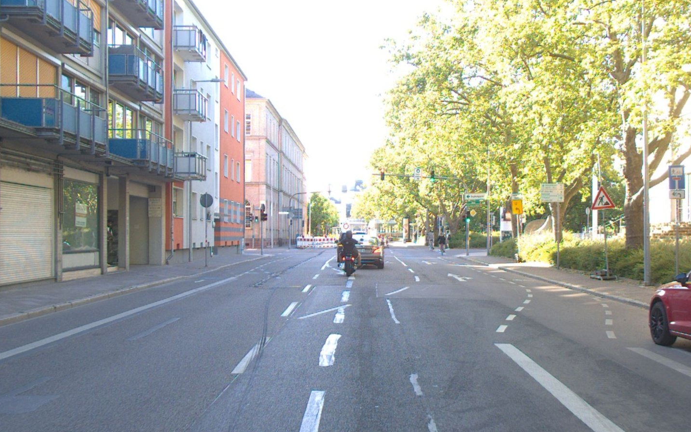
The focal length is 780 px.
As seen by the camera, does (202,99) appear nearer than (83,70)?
No

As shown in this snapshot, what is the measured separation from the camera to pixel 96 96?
26629mm

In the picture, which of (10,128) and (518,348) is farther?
(10,128)

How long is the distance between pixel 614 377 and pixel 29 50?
58.2ft

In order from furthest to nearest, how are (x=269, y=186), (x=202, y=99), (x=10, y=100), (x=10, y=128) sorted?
(x=269, y=186) > (x=202, y=99) > (x=10, y=100) > (x=10, y=128)

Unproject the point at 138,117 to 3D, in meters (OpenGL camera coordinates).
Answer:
(-8.14, 3.71, -31.13)

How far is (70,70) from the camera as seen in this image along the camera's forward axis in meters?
23.7

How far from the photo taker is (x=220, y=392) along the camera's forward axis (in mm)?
7614

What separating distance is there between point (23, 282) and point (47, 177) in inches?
124

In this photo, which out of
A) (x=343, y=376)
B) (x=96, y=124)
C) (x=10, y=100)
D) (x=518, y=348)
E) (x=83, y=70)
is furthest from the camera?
(x=83, y=70)

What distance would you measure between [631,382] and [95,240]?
2203 centimetres

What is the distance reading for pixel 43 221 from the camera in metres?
22.1

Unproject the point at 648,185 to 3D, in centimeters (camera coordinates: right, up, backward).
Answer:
(1030, 99, -2603)

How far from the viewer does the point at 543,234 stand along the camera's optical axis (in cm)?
3993

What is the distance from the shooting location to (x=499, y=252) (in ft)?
159

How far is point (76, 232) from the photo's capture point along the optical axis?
26.9 m

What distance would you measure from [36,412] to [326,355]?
381cm

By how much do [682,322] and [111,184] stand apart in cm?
2330

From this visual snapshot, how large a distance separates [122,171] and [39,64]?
733 centimetres

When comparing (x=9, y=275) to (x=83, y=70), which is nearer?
(x=9, y=275)

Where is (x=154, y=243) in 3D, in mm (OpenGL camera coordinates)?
(-8450, -1170, -34778)

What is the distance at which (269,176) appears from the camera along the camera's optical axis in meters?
78.0

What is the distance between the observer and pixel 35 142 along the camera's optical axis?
19.7 m
